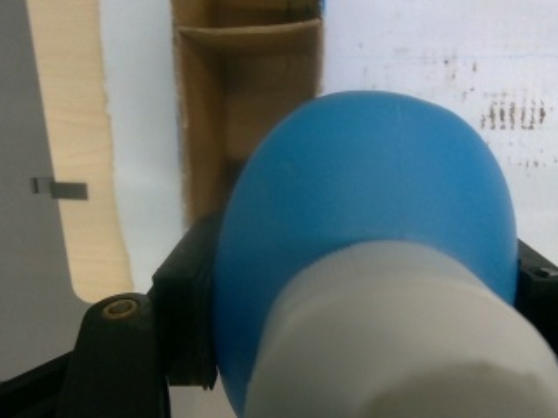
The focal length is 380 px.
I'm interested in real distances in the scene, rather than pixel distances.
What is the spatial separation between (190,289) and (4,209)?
136.6 cm

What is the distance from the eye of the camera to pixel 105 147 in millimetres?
458

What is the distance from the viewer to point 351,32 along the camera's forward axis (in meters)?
0.396

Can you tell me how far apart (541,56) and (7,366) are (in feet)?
5.505

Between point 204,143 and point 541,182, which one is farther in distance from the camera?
point 541,182

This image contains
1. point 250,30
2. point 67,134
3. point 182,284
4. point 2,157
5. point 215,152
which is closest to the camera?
point 182,284

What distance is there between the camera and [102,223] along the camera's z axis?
0.484m

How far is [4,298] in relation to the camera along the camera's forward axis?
1.262 m

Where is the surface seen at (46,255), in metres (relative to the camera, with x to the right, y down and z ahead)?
(-0.721, 0.144, 1.214)

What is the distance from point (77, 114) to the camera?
45.2 centimetres

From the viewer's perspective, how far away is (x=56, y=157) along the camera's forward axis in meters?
0.469

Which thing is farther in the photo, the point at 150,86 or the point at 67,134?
the point at 67,134

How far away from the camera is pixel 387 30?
1.290 feet

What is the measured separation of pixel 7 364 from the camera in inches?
52.32

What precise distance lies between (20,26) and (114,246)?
3.025ft

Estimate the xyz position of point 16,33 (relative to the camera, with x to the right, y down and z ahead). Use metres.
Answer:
(-0.708, -0.474, 1.062)

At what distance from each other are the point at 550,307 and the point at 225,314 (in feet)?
0.250

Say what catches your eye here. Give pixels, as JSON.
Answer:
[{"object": "white cap", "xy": [403, 349]}]
